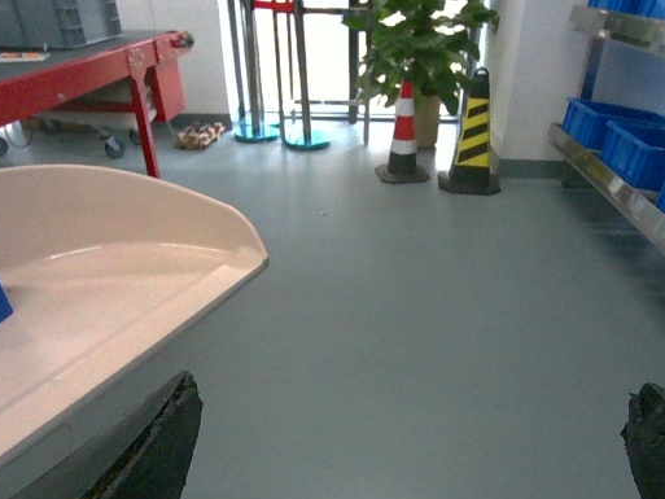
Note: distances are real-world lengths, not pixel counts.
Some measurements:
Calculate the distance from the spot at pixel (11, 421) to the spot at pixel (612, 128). 238.7 centimetres
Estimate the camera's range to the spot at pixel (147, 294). 29.5 centimetres
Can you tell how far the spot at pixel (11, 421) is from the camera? 21.0 centimetres
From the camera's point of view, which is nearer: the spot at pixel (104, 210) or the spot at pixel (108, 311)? the spot at pixel (108, 311)
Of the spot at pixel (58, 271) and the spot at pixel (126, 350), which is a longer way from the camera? the spot at pixel (58, 271)
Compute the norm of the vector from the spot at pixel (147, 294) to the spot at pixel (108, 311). 2.2 centimetres
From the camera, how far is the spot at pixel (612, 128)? 212.7 centimetres
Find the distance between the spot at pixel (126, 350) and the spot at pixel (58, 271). 10.0 centimetres
